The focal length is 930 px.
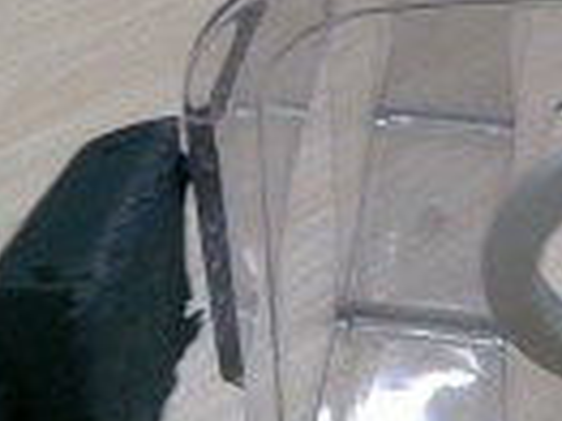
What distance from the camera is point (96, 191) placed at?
88 millimetres

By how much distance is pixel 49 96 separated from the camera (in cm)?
30.8

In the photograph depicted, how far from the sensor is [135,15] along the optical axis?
34.1cm

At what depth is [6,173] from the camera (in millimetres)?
283
